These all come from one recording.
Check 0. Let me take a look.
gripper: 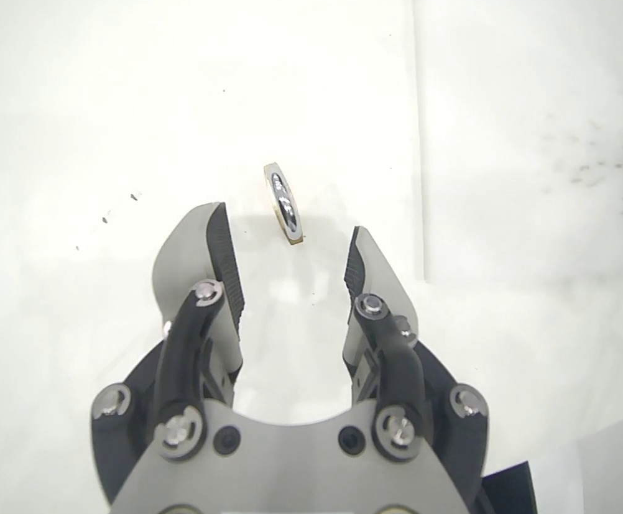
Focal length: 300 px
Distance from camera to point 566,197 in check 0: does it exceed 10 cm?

yep

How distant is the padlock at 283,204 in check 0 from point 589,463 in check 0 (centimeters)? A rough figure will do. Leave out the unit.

32

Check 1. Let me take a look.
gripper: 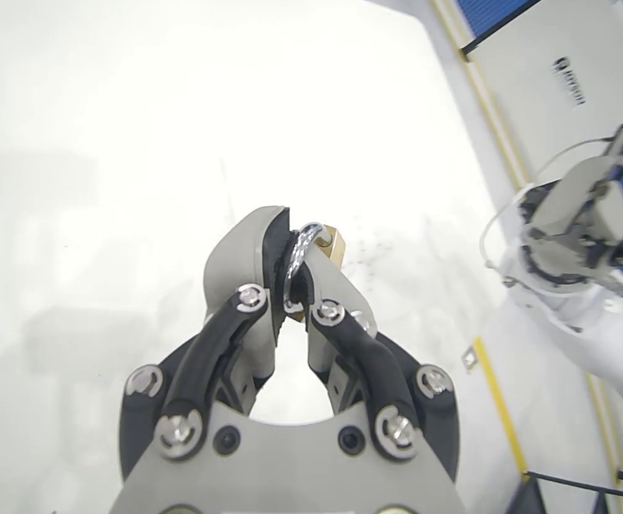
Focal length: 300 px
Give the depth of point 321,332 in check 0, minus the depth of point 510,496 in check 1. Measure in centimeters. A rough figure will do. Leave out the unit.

-148

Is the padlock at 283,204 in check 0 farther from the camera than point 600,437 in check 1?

nope

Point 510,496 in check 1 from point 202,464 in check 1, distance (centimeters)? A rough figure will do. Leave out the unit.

237

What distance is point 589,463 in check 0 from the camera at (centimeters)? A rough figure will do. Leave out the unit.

24

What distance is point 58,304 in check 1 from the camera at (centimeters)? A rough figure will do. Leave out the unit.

18

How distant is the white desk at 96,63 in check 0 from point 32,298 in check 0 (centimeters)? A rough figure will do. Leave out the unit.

16

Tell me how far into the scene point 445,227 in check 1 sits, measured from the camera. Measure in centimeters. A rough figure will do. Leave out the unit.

48

